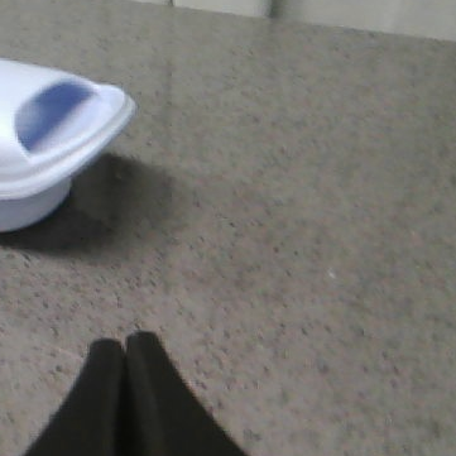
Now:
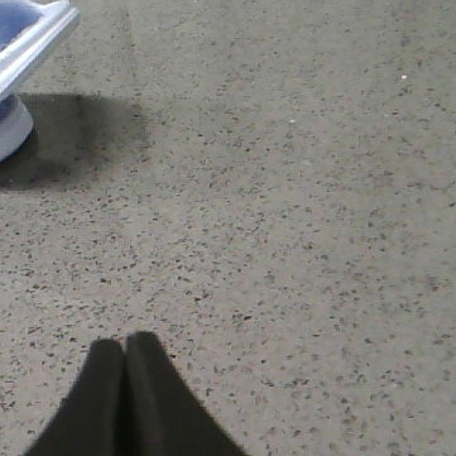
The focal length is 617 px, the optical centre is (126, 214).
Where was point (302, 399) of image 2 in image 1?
out of view
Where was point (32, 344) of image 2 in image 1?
hidden
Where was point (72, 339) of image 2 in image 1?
hidden
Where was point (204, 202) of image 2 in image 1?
[228, 302]
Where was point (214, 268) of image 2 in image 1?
[230, 377]
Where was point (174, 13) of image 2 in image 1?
[219, 75]
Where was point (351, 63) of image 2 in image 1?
[387, 167]
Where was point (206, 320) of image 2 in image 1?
hidden
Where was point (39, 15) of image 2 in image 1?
[94, 97]
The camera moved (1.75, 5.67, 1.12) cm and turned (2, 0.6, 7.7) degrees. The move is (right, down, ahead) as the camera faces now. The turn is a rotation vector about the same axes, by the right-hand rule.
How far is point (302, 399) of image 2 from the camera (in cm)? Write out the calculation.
In image 1: out of view, so can't triangulate
Depth by eye ≈ 22.0 cm
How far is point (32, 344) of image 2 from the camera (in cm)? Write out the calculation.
In image 1: hidden, so can't triangulate
Depth by eye ≈ 26.0 cm
